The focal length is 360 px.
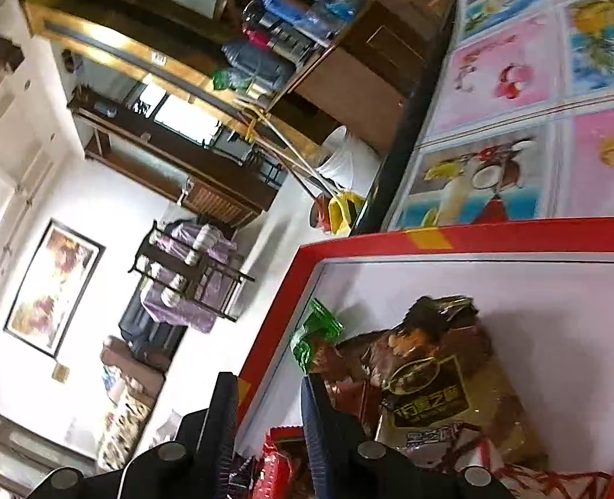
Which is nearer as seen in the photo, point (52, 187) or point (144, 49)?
point (144, 49)

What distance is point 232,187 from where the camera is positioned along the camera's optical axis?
12.441 ft

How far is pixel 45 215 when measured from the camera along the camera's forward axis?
167.65 inches

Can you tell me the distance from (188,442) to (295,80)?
1.629 metres

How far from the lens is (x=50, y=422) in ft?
12.624

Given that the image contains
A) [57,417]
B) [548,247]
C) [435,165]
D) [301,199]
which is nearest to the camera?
[548,247]

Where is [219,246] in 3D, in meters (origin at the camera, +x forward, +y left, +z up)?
(3.380, 0.840, 0.034)

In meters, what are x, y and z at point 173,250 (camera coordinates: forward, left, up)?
(2.888, 1.120, 0.004)

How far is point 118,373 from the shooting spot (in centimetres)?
402.7

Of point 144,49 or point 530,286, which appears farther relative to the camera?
point 144,49

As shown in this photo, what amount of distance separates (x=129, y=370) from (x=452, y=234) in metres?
4.662

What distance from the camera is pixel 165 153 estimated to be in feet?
11.496

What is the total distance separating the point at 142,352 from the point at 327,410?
4.592 meters

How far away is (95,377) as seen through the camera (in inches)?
168.47

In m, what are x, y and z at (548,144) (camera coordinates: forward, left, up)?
(0.173, -0.146, 0.067)

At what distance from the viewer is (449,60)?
327 millimetres

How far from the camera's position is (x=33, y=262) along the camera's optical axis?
161.33 inches

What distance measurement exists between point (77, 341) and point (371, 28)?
513.1 centimetres

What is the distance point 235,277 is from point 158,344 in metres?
1.705

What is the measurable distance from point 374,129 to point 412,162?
1.454 m

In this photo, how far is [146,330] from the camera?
410.3 centimetres

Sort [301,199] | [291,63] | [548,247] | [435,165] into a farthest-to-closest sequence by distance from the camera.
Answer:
[301,199], [291,63], [435,165], [548,247]

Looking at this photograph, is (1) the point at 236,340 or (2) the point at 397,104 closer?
(2) the point at 397,104
